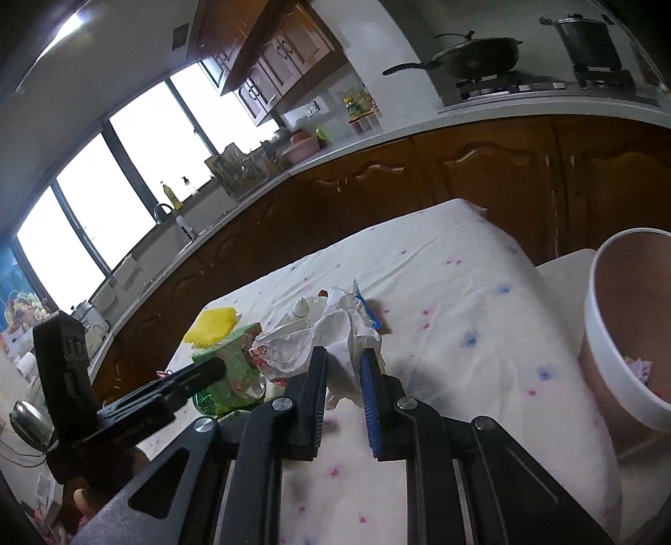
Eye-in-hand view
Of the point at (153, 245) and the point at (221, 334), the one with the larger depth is the point at (153, 245).
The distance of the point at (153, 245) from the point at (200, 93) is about 52.4 in.
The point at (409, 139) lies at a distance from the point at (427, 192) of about 7.8 in.
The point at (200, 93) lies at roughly 57.4 in from the camera.
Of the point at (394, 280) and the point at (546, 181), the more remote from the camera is the point at (546, 181).
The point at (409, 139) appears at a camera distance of 27.5 in.
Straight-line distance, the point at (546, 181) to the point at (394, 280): 21.1 in.
